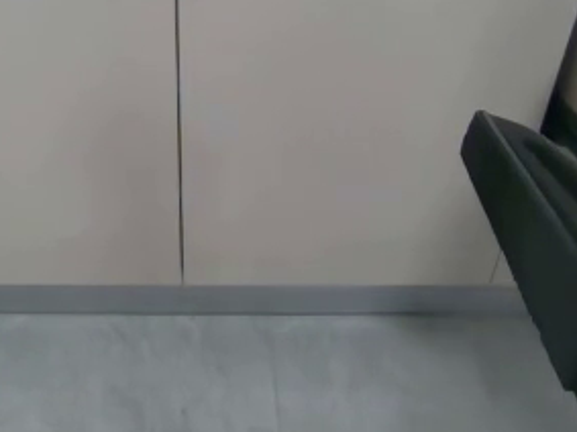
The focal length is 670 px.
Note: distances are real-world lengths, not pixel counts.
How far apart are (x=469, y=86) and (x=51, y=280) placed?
597 mm

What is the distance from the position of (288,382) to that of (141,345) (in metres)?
0.221

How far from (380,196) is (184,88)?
0.957 feet

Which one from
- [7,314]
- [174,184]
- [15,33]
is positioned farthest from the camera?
[7,314]

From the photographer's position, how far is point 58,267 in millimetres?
886

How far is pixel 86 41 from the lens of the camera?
2.228 feet

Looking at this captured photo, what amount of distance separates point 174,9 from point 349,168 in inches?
11.65

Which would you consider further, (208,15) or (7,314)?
(7,314)

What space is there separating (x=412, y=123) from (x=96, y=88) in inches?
14.54

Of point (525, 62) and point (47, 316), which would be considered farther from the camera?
point (47, 316)

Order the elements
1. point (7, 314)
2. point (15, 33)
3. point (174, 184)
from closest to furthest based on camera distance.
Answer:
1. point (15, 33)
2. point (174, 184)
3. point (7, 314)

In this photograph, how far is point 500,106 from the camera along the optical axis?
0.793 meters

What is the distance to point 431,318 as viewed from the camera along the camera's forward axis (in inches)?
41.96

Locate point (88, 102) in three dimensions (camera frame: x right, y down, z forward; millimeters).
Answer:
(-229, -130, 727)

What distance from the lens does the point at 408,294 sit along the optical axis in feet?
3.437

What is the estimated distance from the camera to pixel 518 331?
1.061 metres

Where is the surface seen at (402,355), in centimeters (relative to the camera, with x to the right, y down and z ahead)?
(16.0, 20.1, 101.2)

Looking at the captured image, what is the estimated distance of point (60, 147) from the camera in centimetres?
76.0

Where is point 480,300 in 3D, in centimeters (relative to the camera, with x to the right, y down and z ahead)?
(28.2, 12.6, 106.6)

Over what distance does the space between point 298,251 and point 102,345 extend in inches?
12.94

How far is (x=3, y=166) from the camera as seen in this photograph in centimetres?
76.6

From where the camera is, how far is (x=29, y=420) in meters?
0.869

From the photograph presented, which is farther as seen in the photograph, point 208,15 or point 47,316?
point 47,316
